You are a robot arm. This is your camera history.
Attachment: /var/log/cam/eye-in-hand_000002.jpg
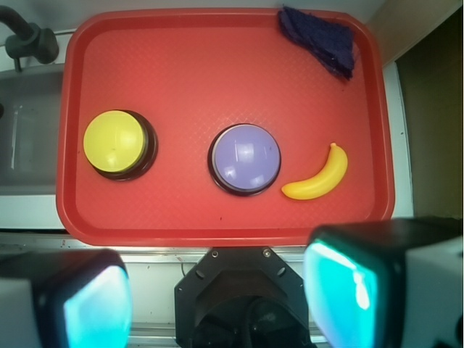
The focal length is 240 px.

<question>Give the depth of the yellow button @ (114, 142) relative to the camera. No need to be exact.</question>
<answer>Approximately 26 centimetres.</answer>
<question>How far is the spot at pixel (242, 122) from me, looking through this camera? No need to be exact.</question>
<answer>Approximately 30 centimetres.</answer>
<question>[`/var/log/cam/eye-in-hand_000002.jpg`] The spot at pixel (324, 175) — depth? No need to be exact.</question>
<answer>Approximately 28 centimetres.</answer>
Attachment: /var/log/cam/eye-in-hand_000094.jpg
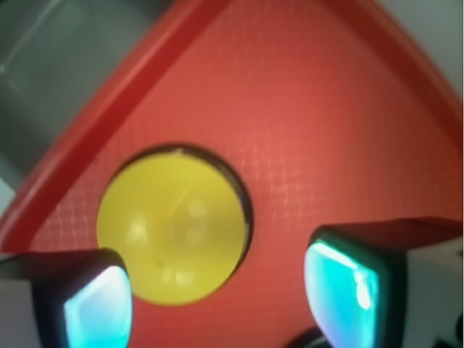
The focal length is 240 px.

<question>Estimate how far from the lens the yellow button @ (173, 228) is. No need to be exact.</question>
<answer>Approximately 11 centimetres.</answer>
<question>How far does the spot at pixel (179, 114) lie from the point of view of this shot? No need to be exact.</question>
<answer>Approximately 14 centimetres.</answer>
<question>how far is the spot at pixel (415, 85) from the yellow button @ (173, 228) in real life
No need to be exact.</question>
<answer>Approximately 18 centimetres.</answer>
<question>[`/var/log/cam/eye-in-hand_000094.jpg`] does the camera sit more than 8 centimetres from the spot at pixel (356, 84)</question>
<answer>Yes.</answer>
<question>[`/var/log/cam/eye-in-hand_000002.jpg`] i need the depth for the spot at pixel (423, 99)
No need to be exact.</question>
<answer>Approximately 27 centimetres.</answer>
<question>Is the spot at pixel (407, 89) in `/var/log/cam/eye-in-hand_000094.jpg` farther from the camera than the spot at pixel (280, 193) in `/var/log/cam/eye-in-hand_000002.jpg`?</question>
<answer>No.</answer>
